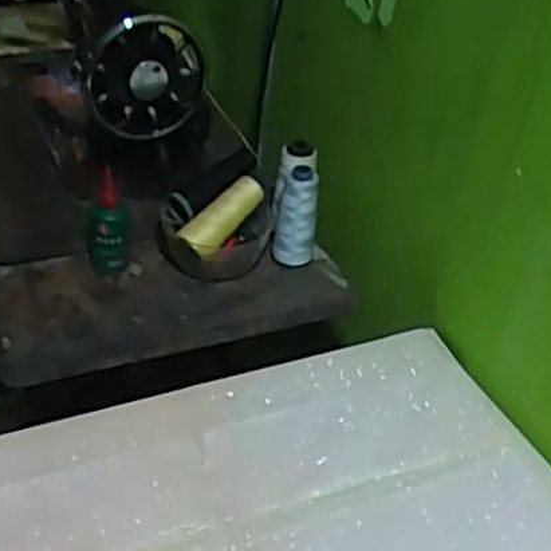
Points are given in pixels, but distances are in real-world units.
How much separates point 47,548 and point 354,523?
0.242m

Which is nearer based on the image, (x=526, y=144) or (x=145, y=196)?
(x=526, y=144)

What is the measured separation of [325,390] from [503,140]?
26.5cm

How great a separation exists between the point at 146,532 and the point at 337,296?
34.9 cm

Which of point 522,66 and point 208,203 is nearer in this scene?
point 522,66

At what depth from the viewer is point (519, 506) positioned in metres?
0.672

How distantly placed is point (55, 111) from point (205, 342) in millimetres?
450

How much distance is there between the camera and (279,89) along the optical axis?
3.226 feet

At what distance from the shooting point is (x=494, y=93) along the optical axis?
709 millimetres

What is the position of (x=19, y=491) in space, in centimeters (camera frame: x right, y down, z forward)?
(-20.4, 17.2, 63.2)

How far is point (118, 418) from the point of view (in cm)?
69.0

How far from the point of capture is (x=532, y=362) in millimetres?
731

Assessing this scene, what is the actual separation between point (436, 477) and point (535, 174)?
261mm

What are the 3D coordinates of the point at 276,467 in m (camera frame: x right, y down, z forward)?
(0.001, 0.162, 0.682)

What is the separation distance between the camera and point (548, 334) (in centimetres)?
70.9

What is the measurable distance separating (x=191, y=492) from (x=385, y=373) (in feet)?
0.738

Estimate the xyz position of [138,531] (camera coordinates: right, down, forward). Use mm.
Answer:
(-106, 198, 617)

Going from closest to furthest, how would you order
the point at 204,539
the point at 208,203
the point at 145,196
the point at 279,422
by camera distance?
the point at 204,539 < the point at 279,422 < the point at 208,203 < the point at 145,196

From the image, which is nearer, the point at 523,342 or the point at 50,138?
the point at 523,342

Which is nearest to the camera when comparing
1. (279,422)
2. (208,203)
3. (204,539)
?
(204,539)

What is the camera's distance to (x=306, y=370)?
763mm

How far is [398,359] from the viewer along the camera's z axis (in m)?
0.788

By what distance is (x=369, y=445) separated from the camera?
70.3 centimetres
